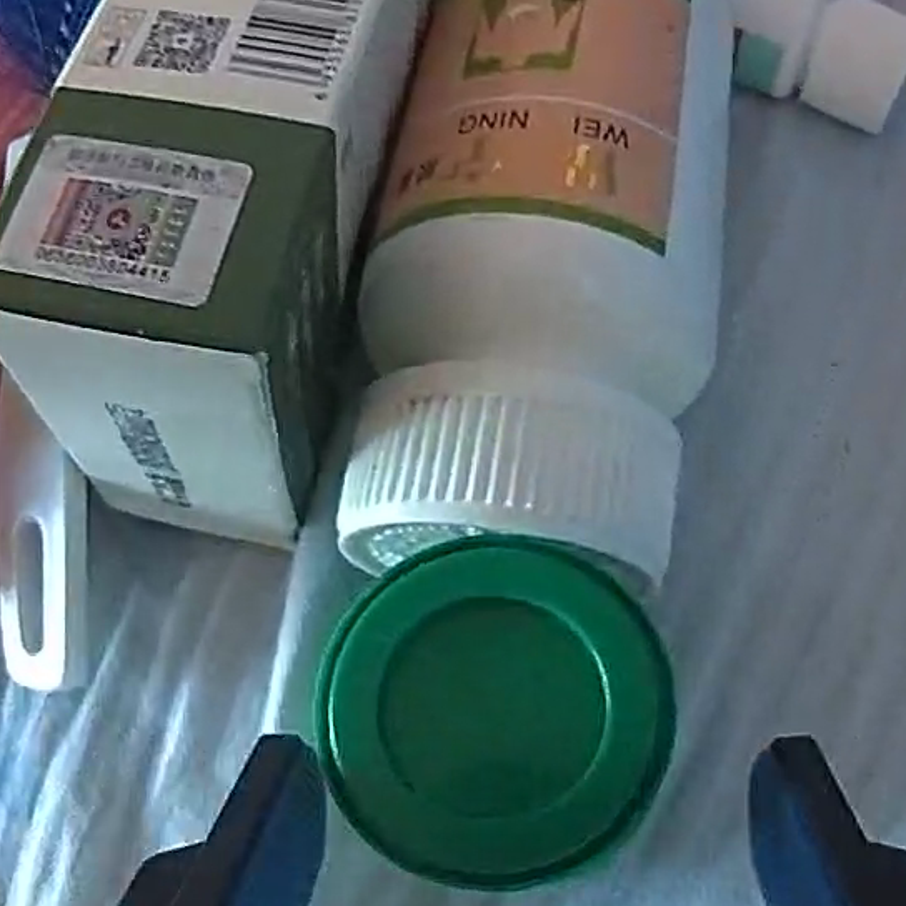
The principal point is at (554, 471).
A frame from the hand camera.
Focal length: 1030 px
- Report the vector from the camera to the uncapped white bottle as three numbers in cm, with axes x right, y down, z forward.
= 0.1, -3.8, 12.7
